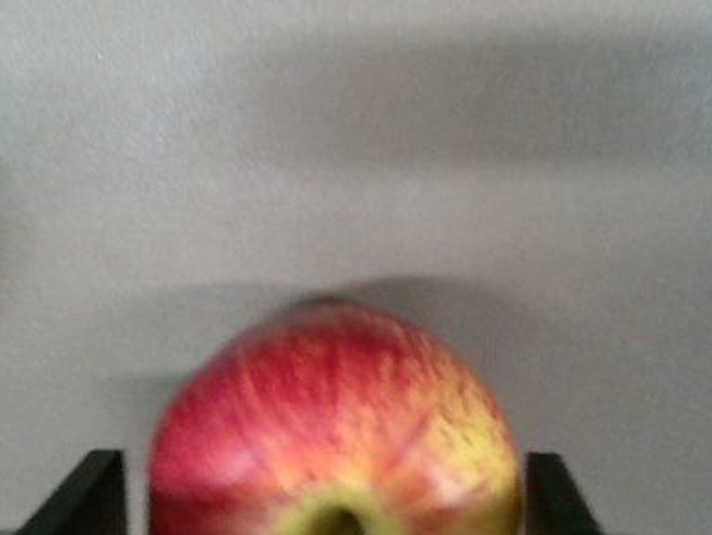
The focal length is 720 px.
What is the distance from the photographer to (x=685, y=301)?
0.176m

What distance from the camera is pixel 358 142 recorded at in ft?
0.553

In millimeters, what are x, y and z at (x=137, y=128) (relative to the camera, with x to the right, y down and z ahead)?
(-52, -33, 170)

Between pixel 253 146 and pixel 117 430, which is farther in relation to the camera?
pixel 117 430

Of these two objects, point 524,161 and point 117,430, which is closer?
point 524,161

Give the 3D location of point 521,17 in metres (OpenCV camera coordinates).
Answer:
(0.038, -0.058, 0.160)

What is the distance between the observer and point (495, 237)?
0.173 metres

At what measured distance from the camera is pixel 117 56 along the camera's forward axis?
166 millimetres

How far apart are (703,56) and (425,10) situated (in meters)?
0.066

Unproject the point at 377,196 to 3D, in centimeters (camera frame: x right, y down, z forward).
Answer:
(0.5, -1.7, 17.1)

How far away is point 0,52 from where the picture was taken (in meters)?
0.168

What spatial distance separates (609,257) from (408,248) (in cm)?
4.9

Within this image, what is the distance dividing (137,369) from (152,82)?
2.87 inches

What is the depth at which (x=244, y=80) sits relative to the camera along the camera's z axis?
0.166 metres

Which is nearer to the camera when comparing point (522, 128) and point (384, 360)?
point (384, 360)

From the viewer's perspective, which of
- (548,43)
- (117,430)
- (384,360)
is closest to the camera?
(384,360)

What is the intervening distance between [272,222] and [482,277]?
0.053 metres

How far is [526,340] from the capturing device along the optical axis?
17.9cm

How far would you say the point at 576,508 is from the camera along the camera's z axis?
130mm

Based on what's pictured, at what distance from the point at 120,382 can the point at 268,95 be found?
0.273 ft

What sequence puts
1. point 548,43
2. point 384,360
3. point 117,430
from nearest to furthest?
point 384,360
point 548,43
point 117,430

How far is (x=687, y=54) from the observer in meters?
0.161
